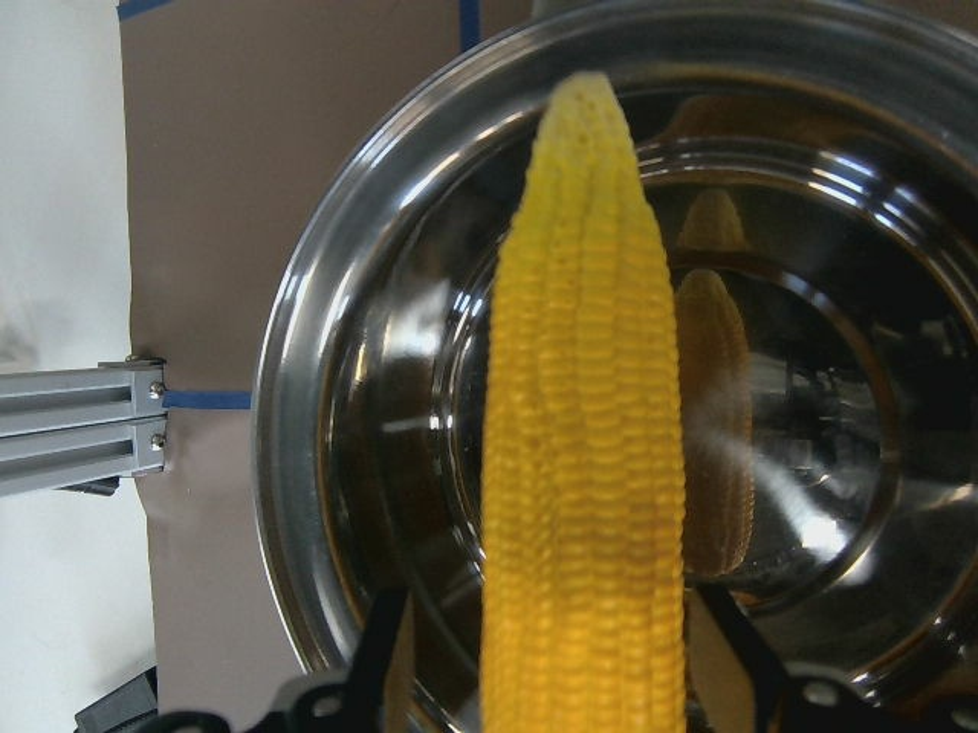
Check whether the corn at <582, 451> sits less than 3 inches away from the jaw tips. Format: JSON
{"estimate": true}

